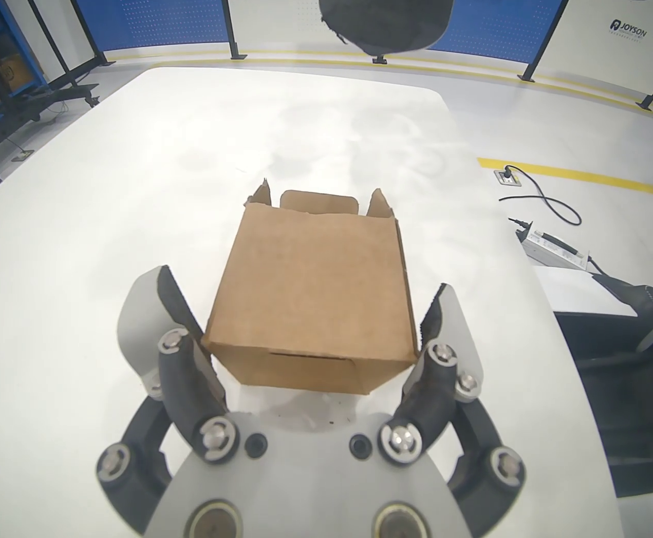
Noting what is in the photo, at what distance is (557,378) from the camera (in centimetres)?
17.3

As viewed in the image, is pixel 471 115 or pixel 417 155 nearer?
pixel 417 155

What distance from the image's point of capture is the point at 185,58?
2369mm

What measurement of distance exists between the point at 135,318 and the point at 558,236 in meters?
1.555

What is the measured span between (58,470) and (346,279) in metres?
0.191

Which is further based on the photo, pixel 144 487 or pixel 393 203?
pixel 393 203

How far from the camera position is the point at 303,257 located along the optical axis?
0.375ft

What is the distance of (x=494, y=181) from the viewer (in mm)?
1334

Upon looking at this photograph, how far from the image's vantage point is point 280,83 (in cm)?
44.3

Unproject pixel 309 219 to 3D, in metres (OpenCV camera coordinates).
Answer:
(-0.009, -0.026, 0.129)

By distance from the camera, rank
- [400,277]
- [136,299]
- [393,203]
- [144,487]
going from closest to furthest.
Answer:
[144,487] → [136,299] → [400,277] → [393,203]

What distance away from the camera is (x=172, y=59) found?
236.0cm

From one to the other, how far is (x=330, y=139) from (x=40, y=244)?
13.46 inches

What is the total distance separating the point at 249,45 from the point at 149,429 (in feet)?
10.707

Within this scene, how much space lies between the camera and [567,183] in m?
1.390

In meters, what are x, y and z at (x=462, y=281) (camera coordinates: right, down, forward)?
(0.118, 0.010, 0.218)

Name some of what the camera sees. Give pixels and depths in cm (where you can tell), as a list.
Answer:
- carton (309, 286): 10.5 cm
- cord (545, 197)

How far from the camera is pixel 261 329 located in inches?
3.63
